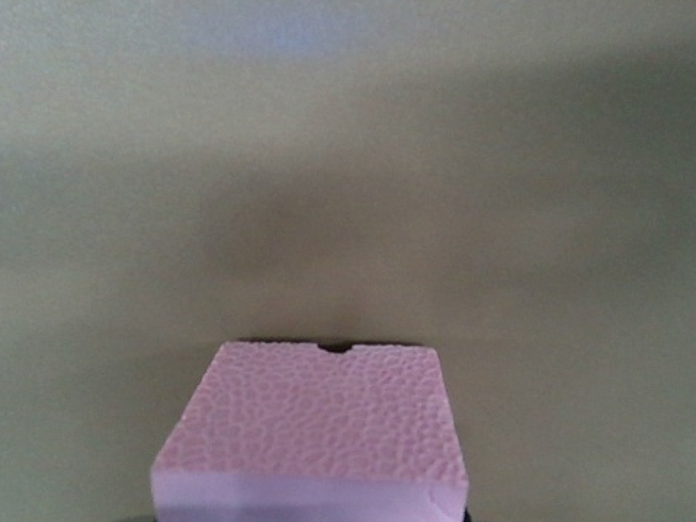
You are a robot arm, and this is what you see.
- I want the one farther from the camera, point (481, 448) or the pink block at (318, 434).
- Point (481, 448)
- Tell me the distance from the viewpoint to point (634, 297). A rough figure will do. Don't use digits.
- Sixteen centimetres
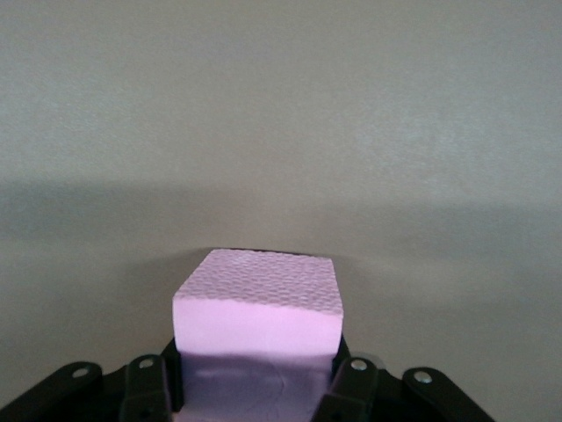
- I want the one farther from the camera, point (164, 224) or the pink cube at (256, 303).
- Point (164, 224)
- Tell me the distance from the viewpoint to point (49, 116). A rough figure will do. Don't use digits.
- Seventeen centimetres
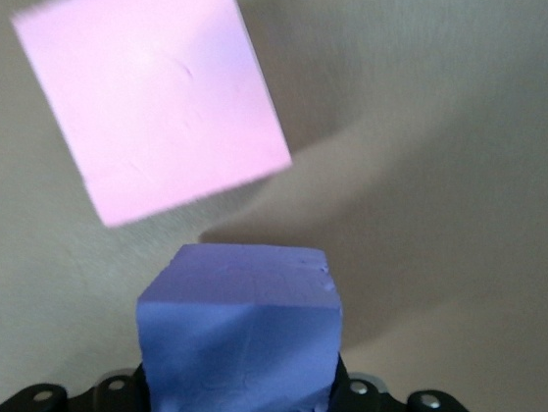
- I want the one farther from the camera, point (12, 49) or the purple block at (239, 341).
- Point (12, 49)
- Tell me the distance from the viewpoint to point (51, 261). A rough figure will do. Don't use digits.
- Eighteen centimetres
